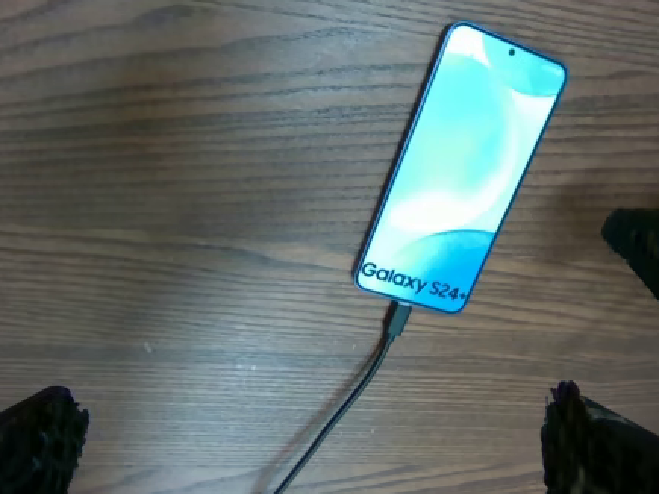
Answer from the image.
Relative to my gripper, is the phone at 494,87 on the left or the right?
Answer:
right
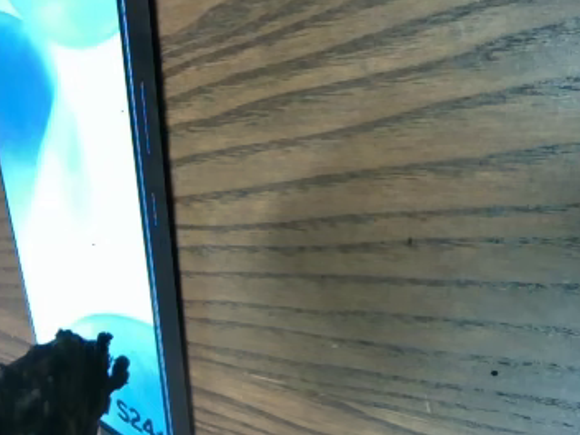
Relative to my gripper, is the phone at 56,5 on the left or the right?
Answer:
left
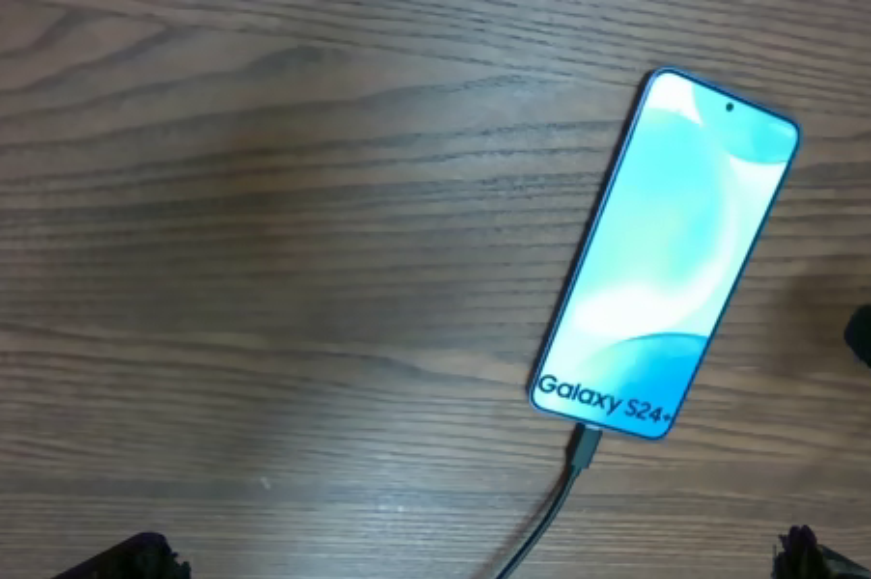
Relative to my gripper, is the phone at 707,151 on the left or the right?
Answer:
right
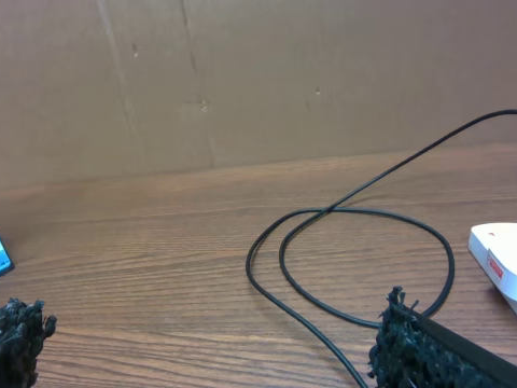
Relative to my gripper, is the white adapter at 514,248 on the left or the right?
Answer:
right
